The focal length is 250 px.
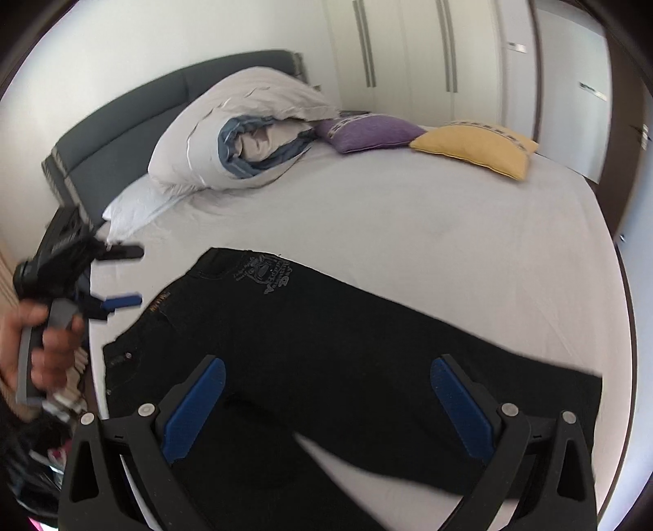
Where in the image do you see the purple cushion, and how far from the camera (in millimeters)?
(372, 132), 746 millimeters

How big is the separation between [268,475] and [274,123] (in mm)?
823

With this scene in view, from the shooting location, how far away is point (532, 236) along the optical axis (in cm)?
36.4

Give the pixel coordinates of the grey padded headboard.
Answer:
(135, 122)

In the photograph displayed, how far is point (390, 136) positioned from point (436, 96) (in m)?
1.643

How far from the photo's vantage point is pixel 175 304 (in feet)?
1.174

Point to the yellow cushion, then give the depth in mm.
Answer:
(478, 149), 583 mm

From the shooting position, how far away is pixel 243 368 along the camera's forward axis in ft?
0.858

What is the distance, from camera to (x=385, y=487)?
163mm

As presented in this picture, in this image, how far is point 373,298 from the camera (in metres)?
0.306

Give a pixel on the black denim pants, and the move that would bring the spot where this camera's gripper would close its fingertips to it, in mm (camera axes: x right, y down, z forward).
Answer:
(347, 339), offset (21, 24, 142)

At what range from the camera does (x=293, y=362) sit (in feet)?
0.846

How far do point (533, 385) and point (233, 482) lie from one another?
1.044 ft

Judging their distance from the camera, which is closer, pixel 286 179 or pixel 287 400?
pixel 287 400

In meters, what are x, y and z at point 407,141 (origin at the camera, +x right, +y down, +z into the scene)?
(0.285, -0.502, 0.761)

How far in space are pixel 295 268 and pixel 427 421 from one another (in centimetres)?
26.2

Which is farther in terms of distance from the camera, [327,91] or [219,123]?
[327,91]

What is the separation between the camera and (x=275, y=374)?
250 millimetres

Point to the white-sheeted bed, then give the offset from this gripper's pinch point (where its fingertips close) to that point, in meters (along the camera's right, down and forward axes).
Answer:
(429,220), offset (0.189, -0.154, 0.308)

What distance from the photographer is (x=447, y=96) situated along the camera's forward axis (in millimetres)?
1575

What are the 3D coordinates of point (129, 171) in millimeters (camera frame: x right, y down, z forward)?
(-1050, -597, 939)

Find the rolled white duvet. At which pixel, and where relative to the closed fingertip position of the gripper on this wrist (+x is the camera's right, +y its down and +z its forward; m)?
(245, 134), offset (-0.223, -0.439, 0.445)

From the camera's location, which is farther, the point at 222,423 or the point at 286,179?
the point at 286,179
